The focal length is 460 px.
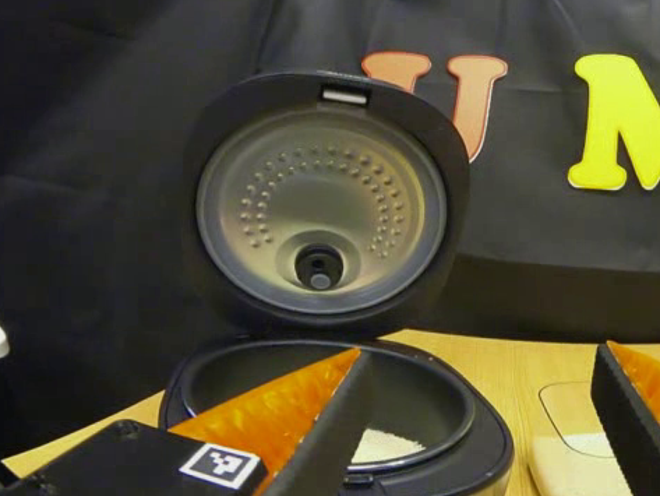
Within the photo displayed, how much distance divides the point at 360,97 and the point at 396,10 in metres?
0.757

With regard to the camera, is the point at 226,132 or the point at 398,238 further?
the point at 398,238

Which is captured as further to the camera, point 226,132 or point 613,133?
point 613,133

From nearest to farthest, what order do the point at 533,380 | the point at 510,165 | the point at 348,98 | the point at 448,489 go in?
1. the point at 448,489
2. the point at 348,98
3. the point at 533,380
4. the point at 510,165

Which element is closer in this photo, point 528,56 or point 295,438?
point 295,438

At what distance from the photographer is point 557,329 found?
0.743 metres

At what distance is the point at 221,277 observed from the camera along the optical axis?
354mm

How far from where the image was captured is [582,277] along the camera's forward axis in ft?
2.290

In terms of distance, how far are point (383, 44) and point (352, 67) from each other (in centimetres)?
9.0

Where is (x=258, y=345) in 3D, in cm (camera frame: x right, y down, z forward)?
(-6.1, 8.8, 34.9)

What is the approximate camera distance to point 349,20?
90.2cm

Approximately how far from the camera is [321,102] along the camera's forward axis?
0.897 feet

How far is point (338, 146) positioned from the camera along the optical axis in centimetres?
30.3

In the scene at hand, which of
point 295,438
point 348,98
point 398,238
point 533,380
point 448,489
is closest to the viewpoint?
point 295,438

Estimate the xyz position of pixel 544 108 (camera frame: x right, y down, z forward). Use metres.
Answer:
(0.383, -0.287, 0.697)

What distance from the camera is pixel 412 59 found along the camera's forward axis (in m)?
0.826

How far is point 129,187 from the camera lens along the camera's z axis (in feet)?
2.819

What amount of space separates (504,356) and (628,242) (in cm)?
31.9

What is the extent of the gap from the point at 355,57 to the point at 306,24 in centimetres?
17.3

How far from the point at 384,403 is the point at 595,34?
2.582ft

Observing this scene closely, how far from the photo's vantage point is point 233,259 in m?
0.353

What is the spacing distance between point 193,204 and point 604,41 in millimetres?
773

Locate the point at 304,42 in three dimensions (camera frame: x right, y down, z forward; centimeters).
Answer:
(-8.8, -52.1, 93.4)
